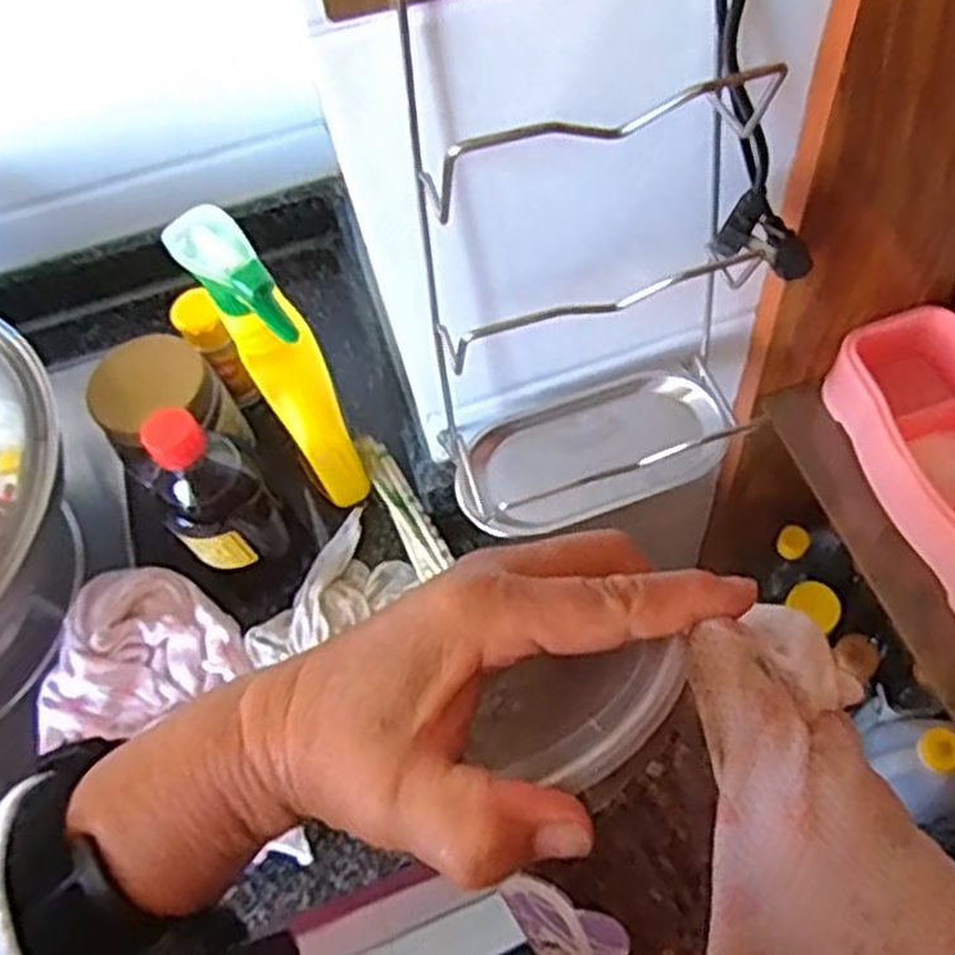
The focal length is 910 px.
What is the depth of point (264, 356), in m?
0.572
